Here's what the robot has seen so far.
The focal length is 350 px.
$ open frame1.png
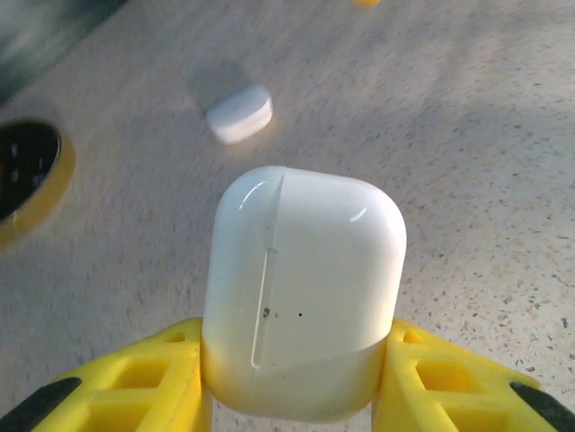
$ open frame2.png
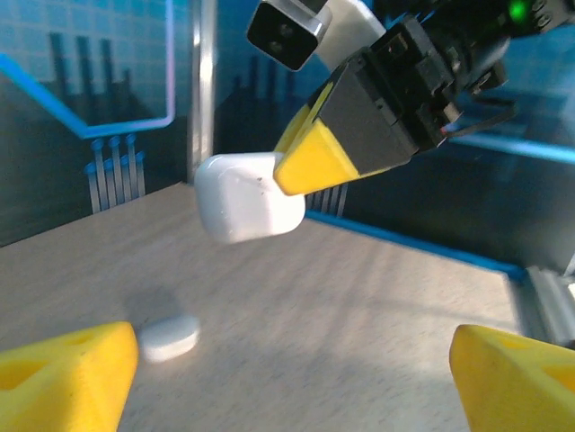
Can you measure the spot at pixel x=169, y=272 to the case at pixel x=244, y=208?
~36.7 cm
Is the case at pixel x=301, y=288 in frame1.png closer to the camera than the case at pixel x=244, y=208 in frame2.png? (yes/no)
yes
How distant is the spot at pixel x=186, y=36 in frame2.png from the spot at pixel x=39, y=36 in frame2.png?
~30.5 cm
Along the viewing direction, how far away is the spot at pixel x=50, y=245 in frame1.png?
~29.9 cm
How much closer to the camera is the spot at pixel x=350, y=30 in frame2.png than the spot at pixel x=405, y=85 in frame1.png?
10.1 cm
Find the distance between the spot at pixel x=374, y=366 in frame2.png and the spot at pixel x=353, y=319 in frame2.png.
~7.5 cm
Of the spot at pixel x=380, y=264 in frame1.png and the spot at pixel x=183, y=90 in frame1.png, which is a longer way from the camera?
the spot at pixel x=183, y=90 in frame1.png
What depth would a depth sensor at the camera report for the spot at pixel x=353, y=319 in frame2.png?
~44.7 cm
